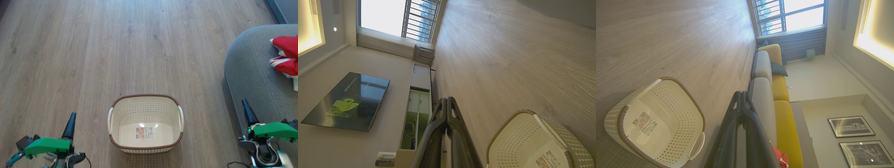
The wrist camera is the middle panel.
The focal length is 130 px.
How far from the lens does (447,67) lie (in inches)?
80.69

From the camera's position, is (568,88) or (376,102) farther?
(376,102)

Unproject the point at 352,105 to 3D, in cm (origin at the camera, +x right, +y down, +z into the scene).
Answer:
(-138.5, 32.6, 191.6)

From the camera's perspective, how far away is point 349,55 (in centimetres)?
331.2

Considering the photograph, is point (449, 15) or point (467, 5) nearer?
point (467, 5)

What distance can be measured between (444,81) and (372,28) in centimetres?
347.9

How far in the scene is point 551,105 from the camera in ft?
1.593

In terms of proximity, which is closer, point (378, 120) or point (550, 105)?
point (550, 105)

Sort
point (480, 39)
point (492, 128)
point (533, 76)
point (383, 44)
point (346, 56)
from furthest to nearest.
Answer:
point (383, 44) > point (346, 56) > point (480, 39) > point (492, 128) > point (533, 76)

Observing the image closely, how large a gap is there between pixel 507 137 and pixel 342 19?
15.741 feet

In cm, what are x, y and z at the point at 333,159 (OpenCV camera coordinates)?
(-120.5, 80.1, 137.7)

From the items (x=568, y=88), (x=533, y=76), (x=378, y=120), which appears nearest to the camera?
(x=568, y=88)

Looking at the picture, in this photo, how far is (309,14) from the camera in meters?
2.561

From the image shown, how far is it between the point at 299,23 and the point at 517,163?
13.025 feet

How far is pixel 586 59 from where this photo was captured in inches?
15.67

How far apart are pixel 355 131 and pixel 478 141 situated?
161.1 centimetres

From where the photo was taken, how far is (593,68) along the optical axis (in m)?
0.376

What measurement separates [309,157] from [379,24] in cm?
379.9

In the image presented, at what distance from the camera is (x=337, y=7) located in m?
3.254

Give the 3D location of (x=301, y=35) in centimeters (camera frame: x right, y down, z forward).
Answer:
(-293.5, -95.9, 246.9)

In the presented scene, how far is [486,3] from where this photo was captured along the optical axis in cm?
113.3

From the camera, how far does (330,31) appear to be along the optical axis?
313.4 cm

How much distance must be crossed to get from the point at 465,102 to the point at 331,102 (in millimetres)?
1962
